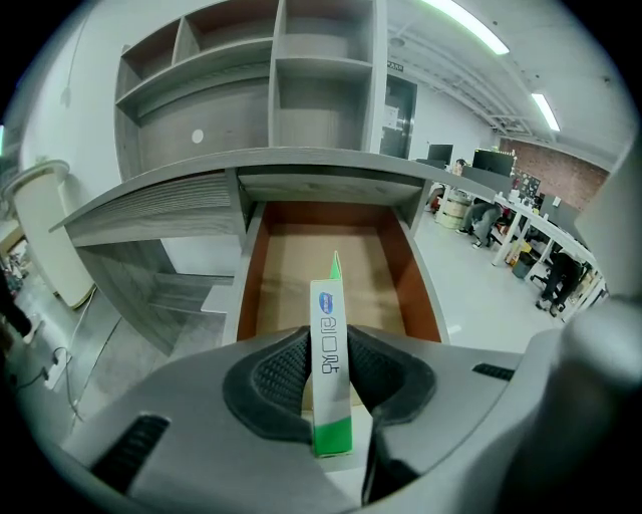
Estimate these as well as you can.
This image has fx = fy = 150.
### what is distance of the spot at pixel (232, 297) to the camera
Measure in cm. Return JSON.
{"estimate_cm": 11.7}

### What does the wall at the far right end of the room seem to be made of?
Reddish-brown brick

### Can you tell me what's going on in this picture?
A gripper with black fingers holds a slim white and green box in front of an open, empty-looking drawer in a grey wood-look desk, with an office workspace in the background.

### What depth does the camera see the spot at pixel (368, 332) at? Measure in cm. Return JSON.
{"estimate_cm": 9.3}

### What distance is the drawer seen at (270, 262) from the camera at? Measure in cm. Return JSON.
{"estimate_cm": 20.1}

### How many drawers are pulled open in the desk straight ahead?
One

